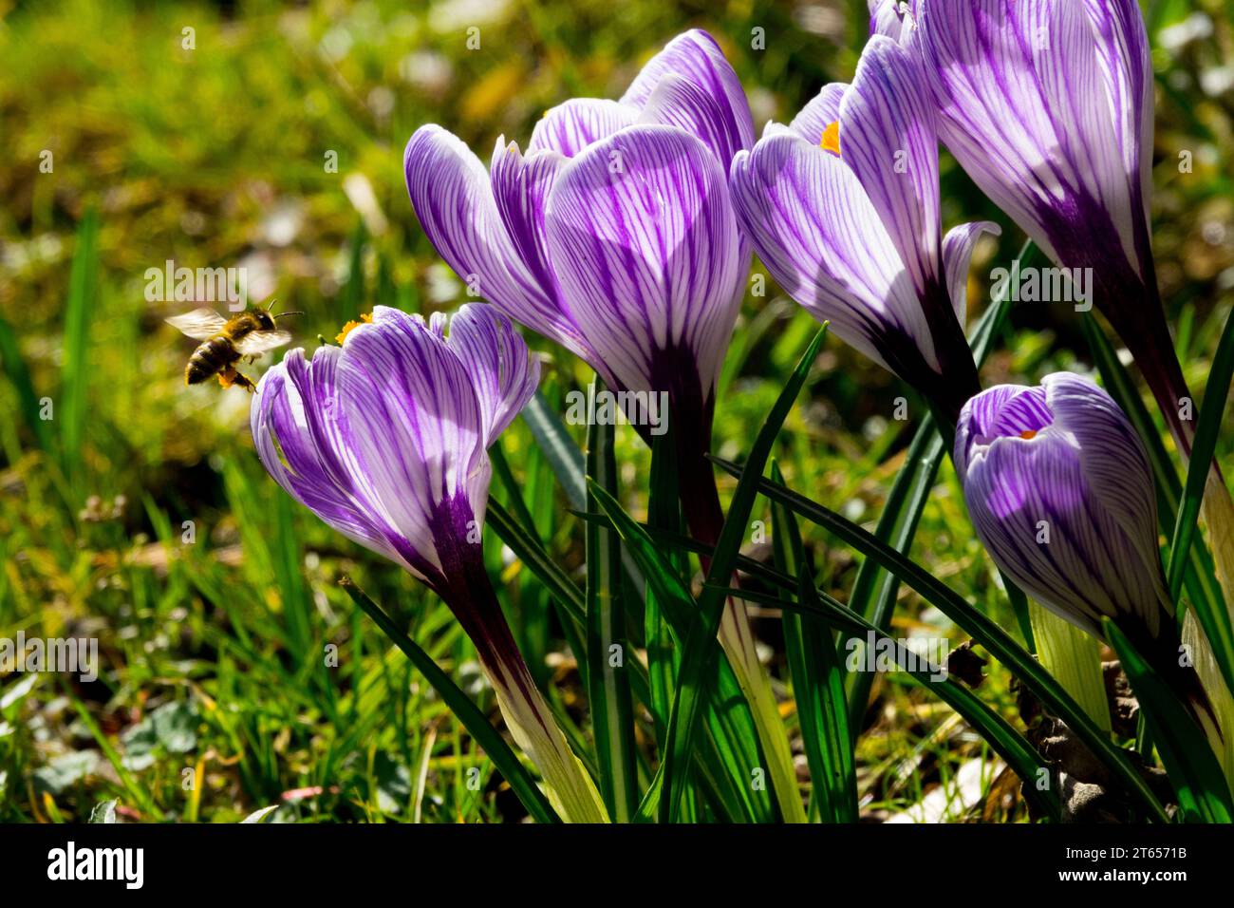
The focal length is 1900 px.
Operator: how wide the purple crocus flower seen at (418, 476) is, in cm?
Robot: I'd say 4.1 centimetres.
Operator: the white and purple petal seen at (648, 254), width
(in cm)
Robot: Just about 3.0 centimetres.
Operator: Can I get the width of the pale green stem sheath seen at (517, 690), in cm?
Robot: I'd estimate 0.7 centimetres.
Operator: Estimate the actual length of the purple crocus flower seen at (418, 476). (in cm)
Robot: 8.8 centimetres or so.
